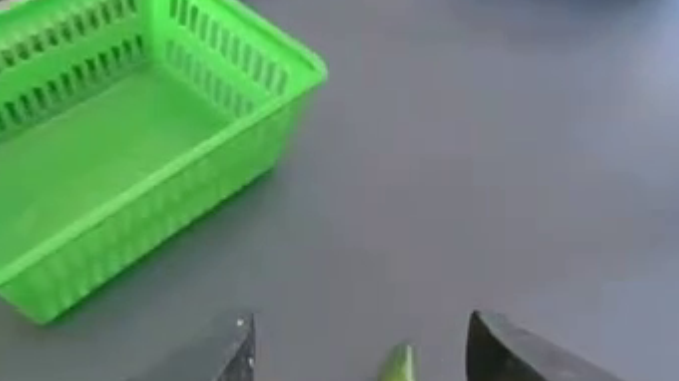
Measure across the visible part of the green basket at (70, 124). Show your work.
Physical span ≈ 11.3 cm
Opposite edges: (15, 4), (175, 233)
Apparent span = √((175 - 15)² + (233 - 4)²) = 279 px
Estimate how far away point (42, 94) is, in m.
0.29
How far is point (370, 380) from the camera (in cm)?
24.0
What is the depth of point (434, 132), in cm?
32.1
